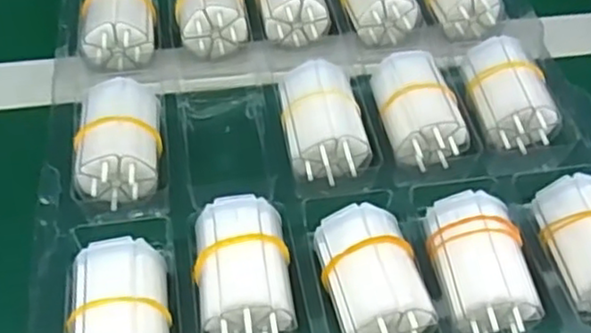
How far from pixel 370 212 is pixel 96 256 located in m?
0.118

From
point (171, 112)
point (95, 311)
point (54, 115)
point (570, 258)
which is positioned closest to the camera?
point (95, 311)

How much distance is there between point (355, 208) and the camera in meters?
0.294

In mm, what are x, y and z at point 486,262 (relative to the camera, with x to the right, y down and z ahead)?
(81, 41, 279)

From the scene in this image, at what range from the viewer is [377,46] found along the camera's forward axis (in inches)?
15.90

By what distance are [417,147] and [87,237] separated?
0.540ft

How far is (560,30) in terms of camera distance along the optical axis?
18.80 inches

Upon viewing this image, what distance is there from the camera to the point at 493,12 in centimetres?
40.4

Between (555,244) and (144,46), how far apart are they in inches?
9.52

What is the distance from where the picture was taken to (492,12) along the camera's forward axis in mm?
404

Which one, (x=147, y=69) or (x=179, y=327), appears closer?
(x=179, y=327)

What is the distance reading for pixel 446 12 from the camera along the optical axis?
0.399 m

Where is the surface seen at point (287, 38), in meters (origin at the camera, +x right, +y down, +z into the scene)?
(-0.005, -0.076, 0.396)

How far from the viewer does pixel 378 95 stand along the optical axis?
361 millimetres

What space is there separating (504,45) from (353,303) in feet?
0.590

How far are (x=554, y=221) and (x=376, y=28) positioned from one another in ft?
0.526

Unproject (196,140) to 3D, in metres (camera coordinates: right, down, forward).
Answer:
(-0.054, -0.014, 0.362)

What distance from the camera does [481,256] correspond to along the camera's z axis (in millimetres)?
281

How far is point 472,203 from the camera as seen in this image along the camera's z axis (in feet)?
0.966

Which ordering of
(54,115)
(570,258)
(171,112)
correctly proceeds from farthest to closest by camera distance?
1. (171,112)
2. (54,115)
3. (570,258)

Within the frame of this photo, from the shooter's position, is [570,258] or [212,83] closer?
[570,258]

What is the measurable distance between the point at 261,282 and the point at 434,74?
0.152 metres

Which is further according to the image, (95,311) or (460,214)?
(460,214)
